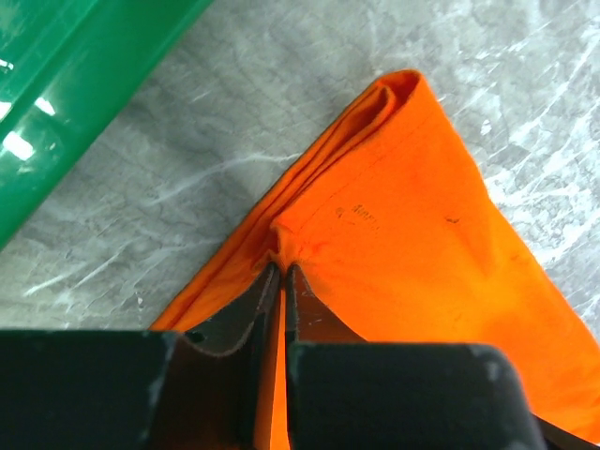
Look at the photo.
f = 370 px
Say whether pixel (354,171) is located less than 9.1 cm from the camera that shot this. No
